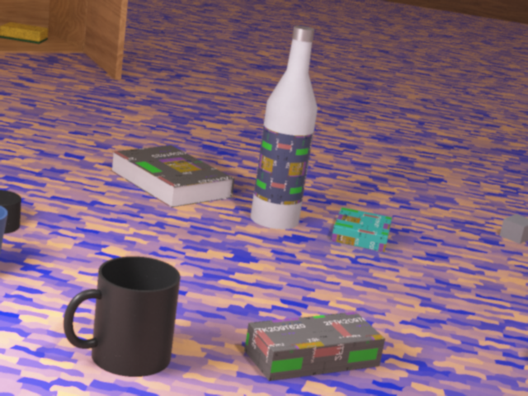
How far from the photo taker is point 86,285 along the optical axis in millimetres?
1121

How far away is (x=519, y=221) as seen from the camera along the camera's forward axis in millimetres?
1481

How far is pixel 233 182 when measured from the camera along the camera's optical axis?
1.47 m

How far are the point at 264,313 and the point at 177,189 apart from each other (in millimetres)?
355

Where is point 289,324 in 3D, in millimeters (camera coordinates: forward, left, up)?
(1017, -28, -142)

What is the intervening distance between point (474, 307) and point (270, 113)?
0.40 m

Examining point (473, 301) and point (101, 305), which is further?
point (473, 301)

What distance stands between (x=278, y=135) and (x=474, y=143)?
0.83 meters

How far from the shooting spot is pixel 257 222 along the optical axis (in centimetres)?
139.2

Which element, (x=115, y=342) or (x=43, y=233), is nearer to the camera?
(x=115, y=342)

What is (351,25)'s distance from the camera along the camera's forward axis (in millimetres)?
3419

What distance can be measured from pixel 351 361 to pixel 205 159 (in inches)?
28.36

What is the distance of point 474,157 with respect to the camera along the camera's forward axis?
1.93m

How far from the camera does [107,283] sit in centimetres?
91.5

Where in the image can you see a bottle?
(286, 141)

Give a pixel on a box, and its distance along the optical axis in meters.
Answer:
(313, 345), 0.981 meters

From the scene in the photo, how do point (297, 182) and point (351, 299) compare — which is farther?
point (297, 182)

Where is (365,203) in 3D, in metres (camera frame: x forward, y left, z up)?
(1.551, -0.172, -0.009)

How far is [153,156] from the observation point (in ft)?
4.99
